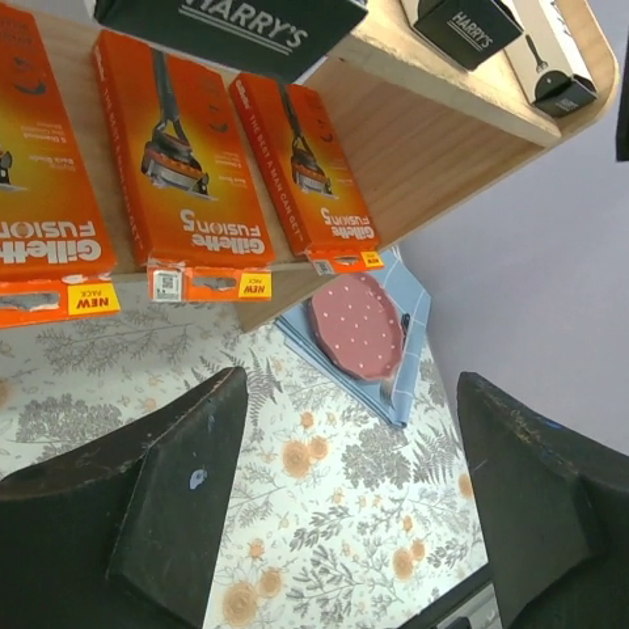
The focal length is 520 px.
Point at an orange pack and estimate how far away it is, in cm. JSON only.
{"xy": [323, 212], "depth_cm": 46.1}
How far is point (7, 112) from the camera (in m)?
0.28
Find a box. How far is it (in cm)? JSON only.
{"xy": [547, 62], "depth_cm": 33.7}
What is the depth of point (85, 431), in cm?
47.4
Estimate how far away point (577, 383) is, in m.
0.82
